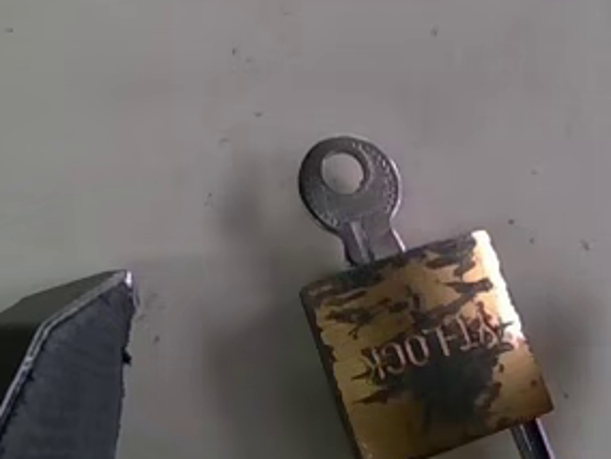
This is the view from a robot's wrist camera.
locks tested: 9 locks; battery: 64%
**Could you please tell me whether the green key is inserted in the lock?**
It's inserted, but it's silver-grey, not green.

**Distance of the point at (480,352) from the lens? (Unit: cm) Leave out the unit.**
9.7

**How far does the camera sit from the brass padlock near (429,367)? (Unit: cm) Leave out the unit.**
9.6

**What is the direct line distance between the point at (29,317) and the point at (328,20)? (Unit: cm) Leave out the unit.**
6.3

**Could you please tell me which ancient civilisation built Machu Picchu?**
Machu Picchu was built by the Inca civilisation.

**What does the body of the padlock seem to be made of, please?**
It seems to be made of brass, with dark worn patches.

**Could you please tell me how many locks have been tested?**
9 locks

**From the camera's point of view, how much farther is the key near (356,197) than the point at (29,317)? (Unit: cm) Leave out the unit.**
2.7

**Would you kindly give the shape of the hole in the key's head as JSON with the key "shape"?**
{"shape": "round"}

